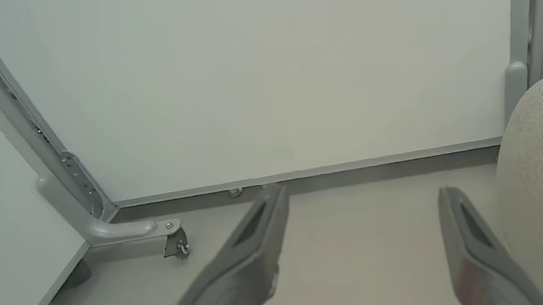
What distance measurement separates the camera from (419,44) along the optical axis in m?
0.643

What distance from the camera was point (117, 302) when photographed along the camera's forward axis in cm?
83.5

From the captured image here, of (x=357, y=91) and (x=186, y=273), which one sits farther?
(x=186, y=273)

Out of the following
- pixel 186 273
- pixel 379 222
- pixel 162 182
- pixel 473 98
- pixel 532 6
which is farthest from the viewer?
pixel 162 182

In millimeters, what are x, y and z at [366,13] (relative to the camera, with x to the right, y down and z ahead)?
(163, -240, 638)

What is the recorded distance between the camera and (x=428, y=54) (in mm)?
648

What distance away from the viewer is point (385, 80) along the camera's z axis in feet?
2.270

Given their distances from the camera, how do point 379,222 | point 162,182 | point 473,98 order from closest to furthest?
1. point 473,98
2. point 379,222
3. point 162,182

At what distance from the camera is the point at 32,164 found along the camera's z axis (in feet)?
2.687

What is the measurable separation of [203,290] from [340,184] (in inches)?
32.37

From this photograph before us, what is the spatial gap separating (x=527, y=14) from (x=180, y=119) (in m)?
0.690

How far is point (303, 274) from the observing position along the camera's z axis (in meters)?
0.703

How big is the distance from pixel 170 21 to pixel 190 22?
0.117 feet

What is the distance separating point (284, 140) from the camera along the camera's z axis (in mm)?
813

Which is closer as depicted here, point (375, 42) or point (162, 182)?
point (375, 42)

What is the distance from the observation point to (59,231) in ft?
2.765

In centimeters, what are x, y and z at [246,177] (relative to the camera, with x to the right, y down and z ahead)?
(-5.2, 5.7, 88.9)

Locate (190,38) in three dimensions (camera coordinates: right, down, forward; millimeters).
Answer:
(-142, -206, 732)

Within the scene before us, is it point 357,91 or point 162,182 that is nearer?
point 357,91

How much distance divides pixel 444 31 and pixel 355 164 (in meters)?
0.326

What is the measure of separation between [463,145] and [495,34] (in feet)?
0.758

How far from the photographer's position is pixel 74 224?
870 mm

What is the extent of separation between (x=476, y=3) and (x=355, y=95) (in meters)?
0.266
